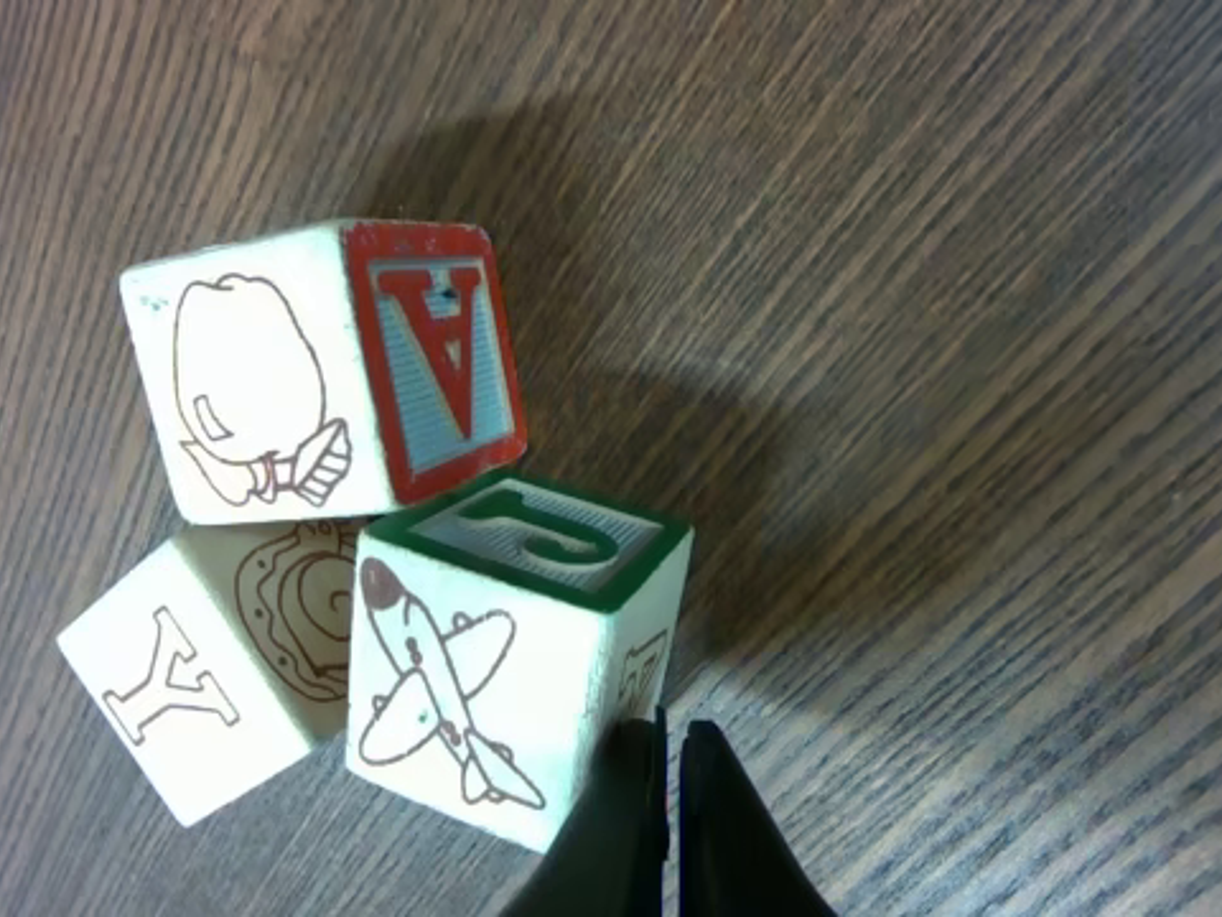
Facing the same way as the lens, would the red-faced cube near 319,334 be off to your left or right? left
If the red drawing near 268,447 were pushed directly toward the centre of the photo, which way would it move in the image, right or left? right
